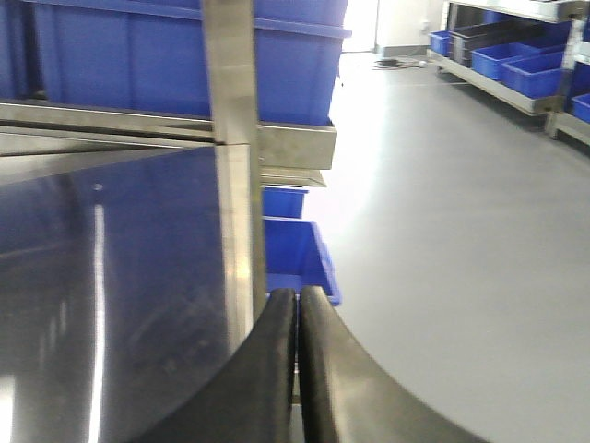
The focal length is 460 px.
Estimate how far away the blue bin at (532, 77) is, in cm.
297.8
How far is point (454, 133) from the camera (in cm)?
306.9
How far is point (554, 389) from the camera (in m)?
1.230
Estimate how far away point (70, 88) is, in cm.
71.4
